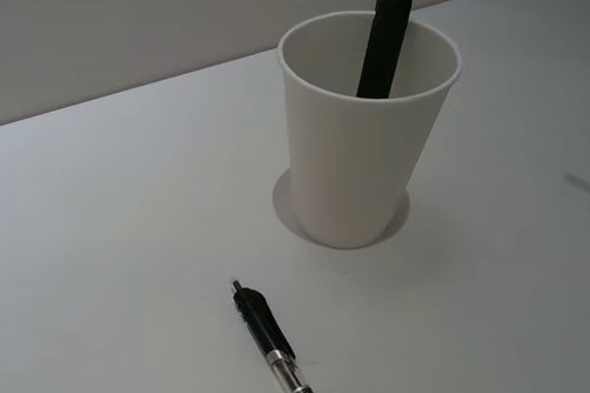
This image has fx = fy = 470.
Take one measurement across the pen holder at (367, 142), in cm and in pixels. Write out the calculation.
Physical span ≈ 12.4 cm
Edges: (367, 11), (378, 237)
Span in pixels = √((378 − 367)² + (237 − 11)²) = 226 px
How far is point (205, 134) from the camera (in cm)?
35.9
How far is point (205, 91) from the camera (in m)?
0.397
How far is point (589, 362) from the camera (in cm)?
24.3
